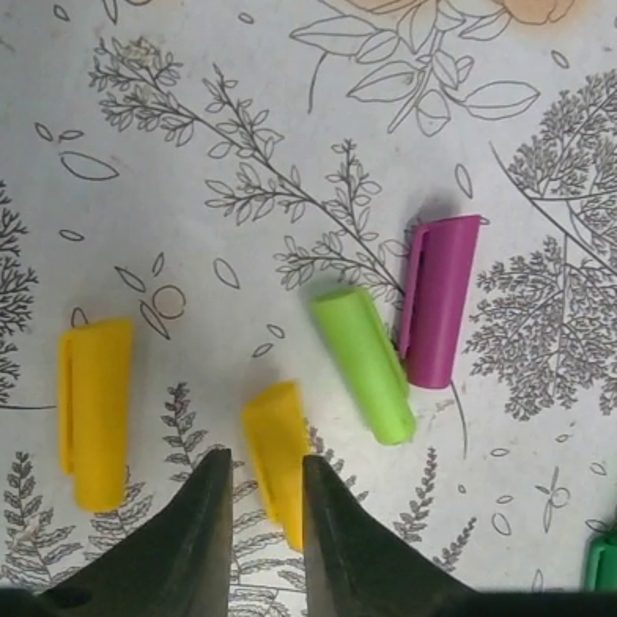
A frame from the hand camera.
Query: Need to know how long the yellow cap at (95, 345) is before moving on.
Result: It's 40 mm long.
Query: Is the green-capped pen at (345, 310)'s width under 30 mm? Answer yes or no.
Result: Yes
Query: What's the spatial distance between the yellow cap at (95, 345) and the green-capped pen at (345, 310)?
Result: They're about 54 mm apart.
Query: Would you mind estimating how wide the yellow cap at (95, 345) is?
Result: About 15 mm, judging by the image.
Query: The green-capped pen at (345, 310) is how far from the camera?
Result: Roughly 150 mm from the viewpoint.
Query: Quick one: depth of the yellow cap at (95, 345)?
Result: Close to 136 mm.
